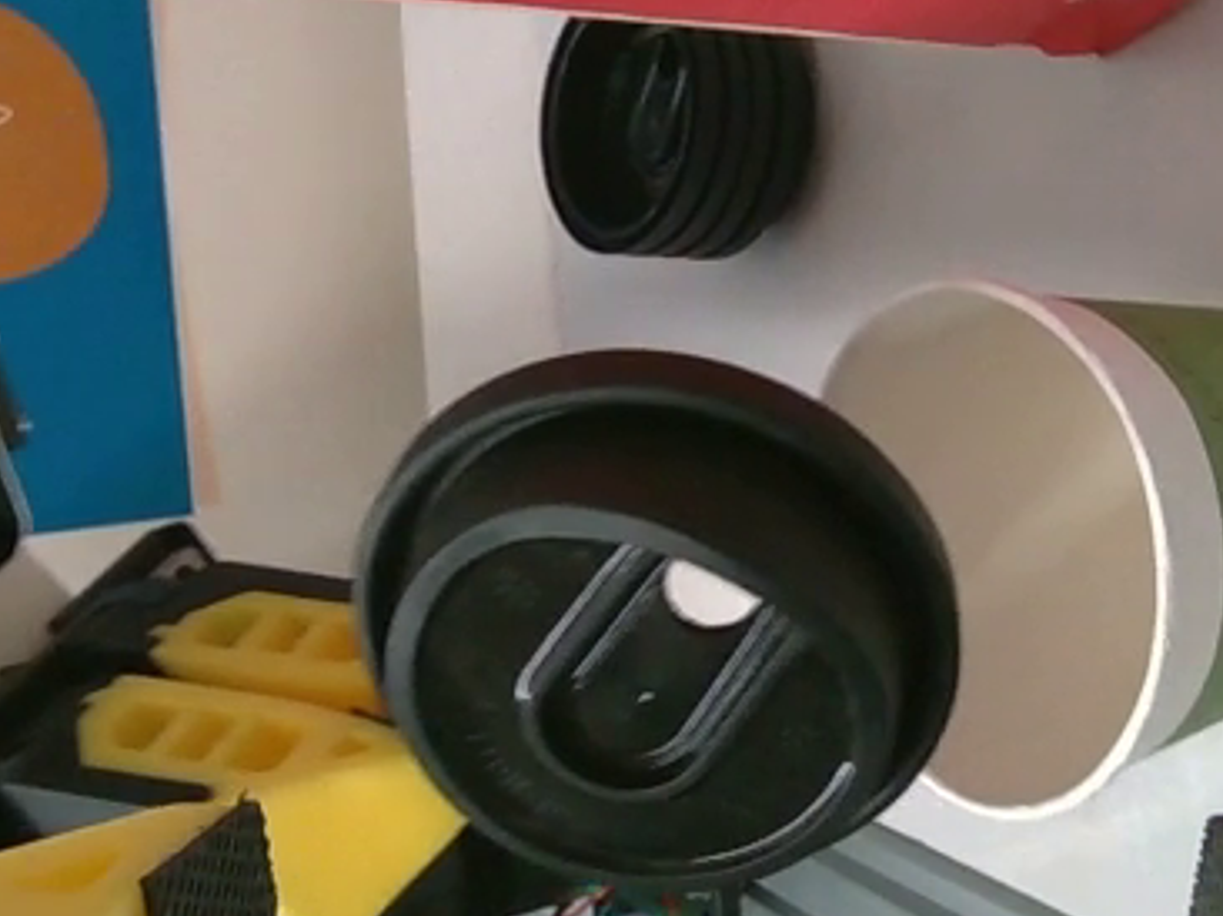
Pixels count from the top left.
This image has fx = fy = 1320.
**Compared with panning right, does panning the camera left carry more or less chance of the green paper cup blocking the middle of the view?
[A] less
[B] more**
[A]

**Sweeping your eyes right to left across the picture, which one do you see second, the black lid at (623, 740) or the green paper cup?
[A] the green paper cup
[B] the black lid**
[B]

**In standard image coordinates, where y grows downward, which of the green paper cup or the black lid has the larger y value?
[A] the black lid
[B] the green paper cup**
[A]

